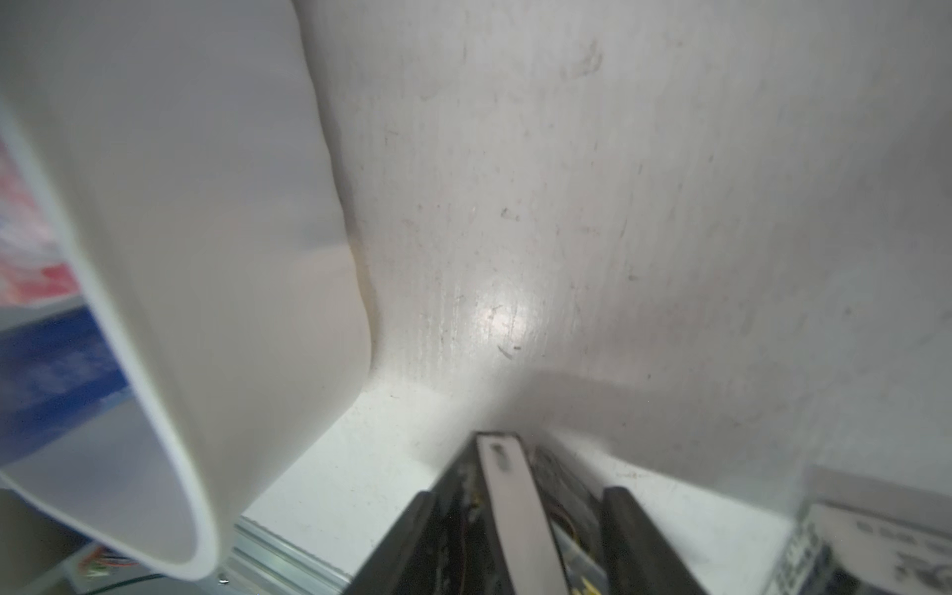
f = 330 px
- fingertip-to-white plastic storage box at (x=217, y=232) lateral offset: Left by 5.8 cm
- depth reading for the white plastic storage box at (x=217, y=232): 6.5 cm
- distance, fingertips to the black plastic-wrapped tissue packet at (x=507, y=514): 2.2 cm
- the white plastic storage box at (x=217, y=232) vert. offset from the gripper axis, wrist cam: Up by 7.1 cm
